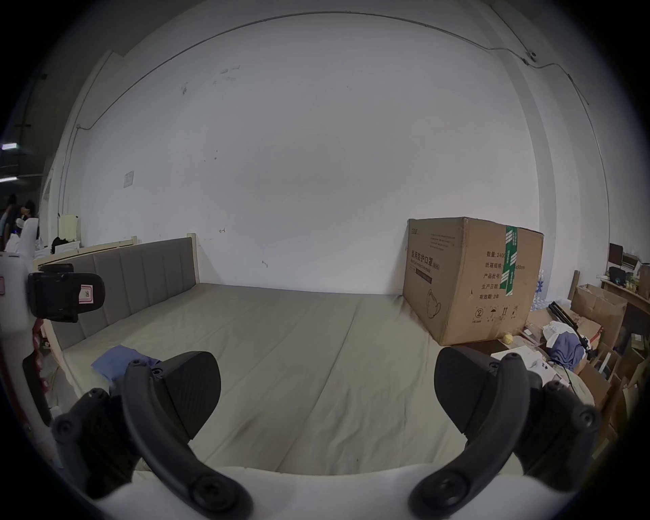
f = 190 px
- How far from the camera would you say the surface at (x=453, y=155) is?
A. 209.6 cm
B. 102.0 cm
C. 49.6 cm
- B.
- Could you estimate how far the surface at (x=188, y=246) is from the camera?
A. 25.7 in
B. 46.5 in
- B.
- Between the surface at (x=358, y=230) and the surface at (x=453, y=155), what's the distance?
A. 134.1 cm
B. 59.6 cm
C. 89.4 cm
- C.
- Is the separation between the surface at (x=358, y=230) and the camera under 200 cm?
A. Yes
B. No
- A.
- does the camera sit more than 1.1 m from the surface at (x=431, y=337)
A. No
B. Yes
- A.
